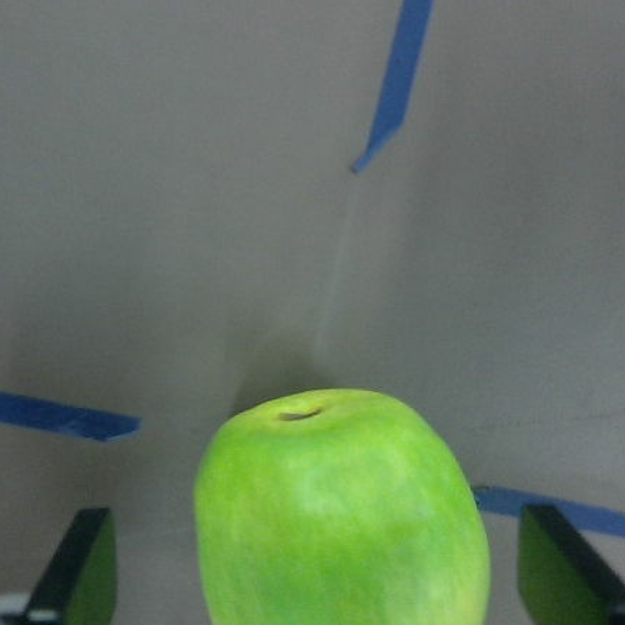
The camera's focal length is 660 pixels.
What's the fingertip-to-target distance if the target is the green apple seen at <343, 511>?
0.008 metres

